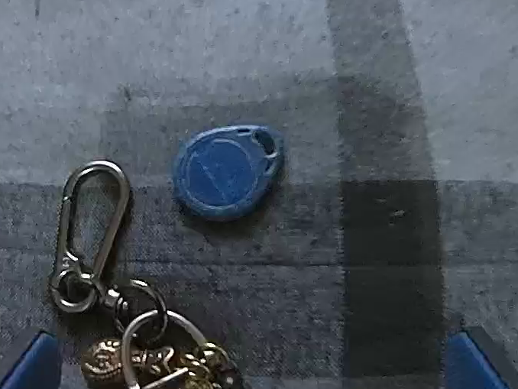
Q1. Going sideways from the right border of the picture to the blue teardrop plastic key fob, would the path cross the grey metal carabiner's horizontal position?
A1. no

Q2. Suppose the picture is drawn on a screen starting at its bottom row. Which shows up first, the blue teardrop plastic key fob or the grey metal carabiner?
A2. the grey metal carabiner

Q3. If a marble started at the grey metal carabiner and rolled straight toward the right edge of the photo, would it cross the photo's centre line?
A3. yes

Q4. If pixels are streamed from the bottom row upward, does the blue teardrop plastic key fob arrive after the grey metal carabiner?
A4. yes

